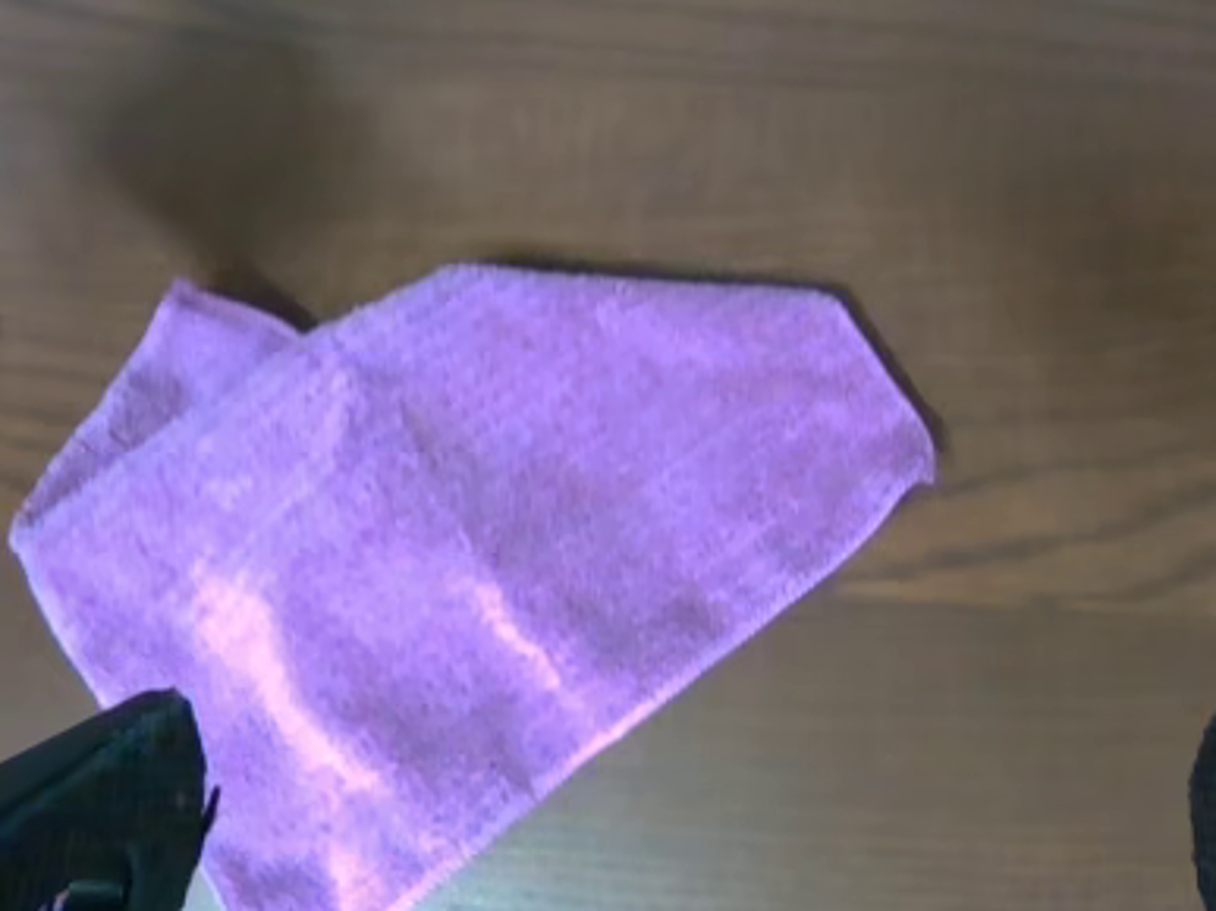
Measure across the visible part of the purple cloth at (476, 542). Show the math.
Real span ≈ 16.9 cm
Opposite edges: (310, 334), (625, 729)
Apparent span = √((625 − 310)² + (729 − 334)²) = 505 px
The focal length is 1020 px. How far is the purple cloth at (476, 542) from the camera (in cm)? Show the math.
Depth = focal length × real span / apparent span = 1020 × 16.9 / 505 = 34.1 cm
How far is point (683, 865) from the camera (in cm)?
32.8
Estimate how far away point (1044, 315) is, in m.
0.360
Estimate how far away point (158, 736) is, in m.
0.088
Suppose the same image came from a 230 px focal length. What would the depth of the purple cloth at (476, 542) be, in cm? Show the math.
Depth = focal length × real span / apparent span = 230 × 16.9 / 505 = 7.7 cm
